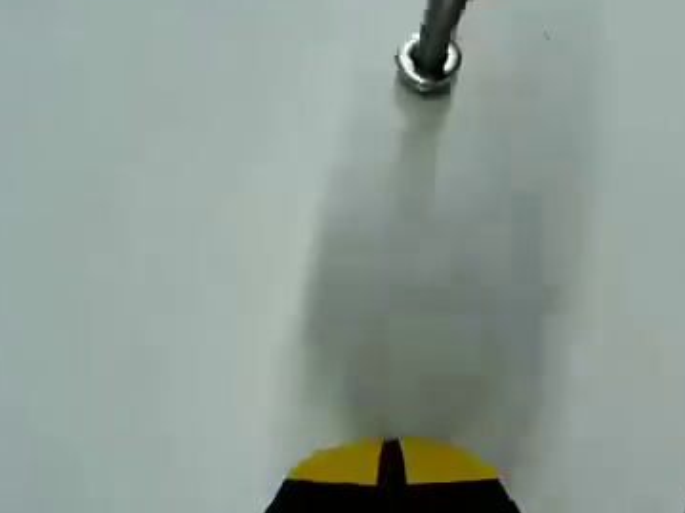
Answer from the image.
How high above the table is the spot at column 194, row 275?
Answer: It's 0.0 centimeters up.
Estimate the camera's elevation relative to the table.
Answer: It's 12.9 centimeters up.
